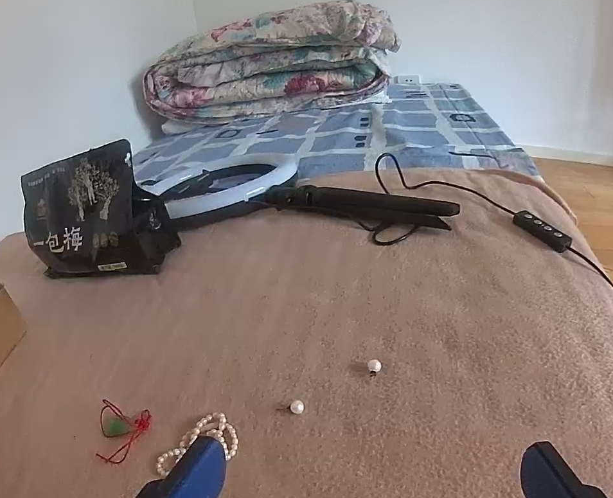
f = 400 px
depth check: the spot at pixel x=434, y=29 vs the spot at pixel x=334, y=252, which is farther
spot at pixel x=434, y=29
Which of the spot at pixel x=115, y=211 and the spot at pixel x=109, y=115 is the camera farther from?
spot at pixel x=109, y=115
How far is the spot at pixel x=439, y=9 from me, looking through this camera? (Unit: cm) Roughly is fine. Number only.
123
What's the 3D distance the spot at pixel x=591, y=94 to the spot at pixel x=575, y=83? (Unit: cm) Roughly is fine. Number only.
9
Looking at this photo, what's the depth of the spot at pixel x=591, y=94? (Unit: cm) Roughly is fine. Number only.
123
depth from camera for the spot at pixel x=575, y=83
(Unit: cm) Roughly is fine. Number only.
123
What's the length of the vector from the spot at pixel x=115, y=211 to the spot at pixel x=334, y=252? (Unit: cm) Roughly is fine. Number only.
24
